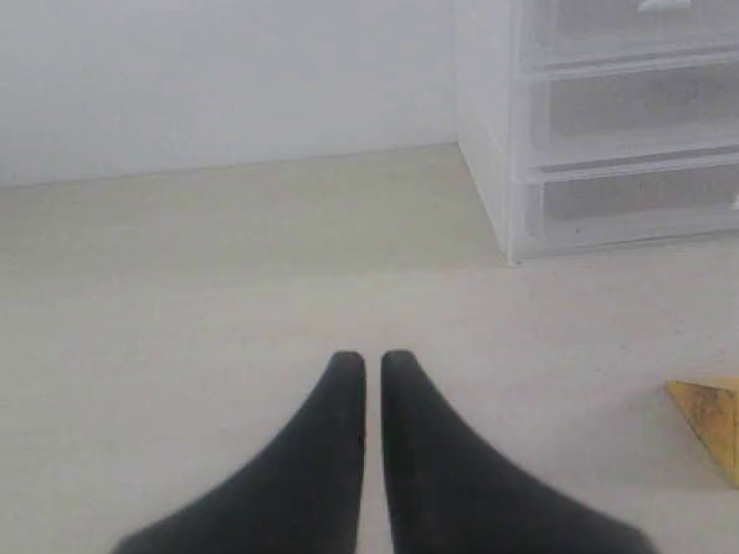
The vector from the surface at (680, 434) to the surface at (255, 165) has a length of 50 cm.
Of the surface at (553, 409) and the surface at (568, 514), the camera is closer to the surface at (568, 514).
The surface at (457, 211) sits 55 cm from the camera.
